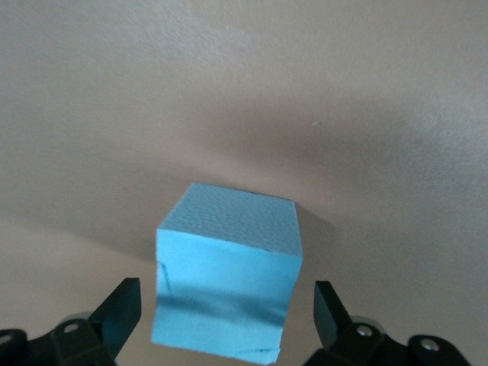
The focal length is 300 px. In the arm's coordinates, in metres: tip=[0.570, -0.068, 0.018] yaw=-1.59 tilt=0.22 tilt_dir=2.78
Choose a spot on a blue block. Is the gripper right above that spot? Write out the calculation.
Blue block: at (229, 244)
Spot straight below the gripper: (227, 298)
Offset right in the picture ≈ 0.007 m
Offset up in the picture ≈ 0.050 m
Picture right, in the arm's axes = (cos(yaw), sin(yaw)) = (cos(-1.59), sin(-1.59)) = (-0.019, -1.000)
Picture up, in the arm's axes = (-sin(yaw), cos(yaw)) = (1.000, -0.019)
Move = offset right × picture right + offset up × picture up = 0.007 × (-0.019, -1.000) + 0.050 × (1.000, -0.019) = (0.050, -0.008) m
Goal = tip + move = (0.570, -0.068) + (0.050, -0.008) = (0.620, -0.076) m
Distance to move = √(0.050² + (-0.008)²) = 0.051 m
Lined up (within 0.02 m)? 0.051 ≥ 0.02, so no
